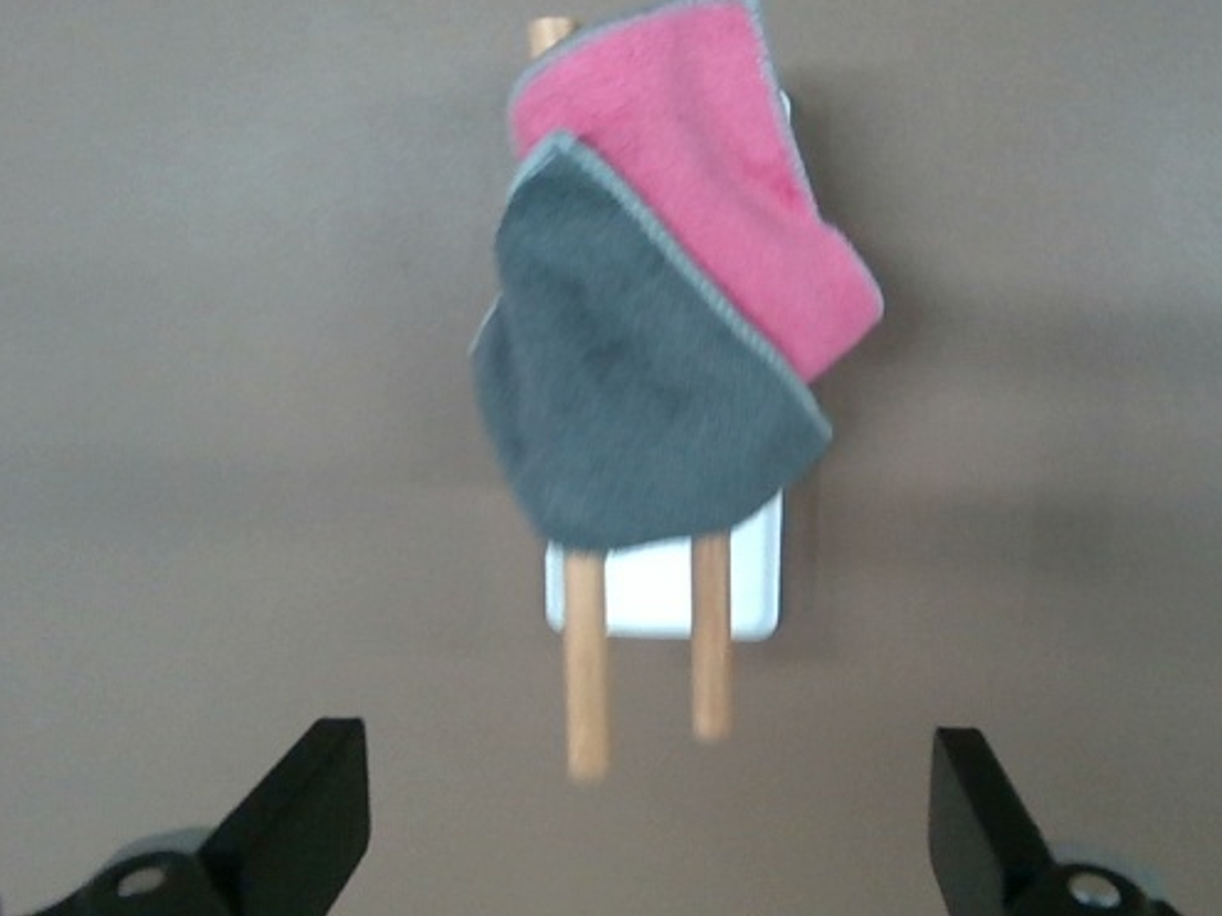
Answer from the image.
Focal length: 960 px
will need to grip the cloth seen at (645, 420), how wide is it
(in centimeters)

11.3 centimeters

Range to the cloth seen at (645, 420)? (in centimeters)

29.5 centimeters

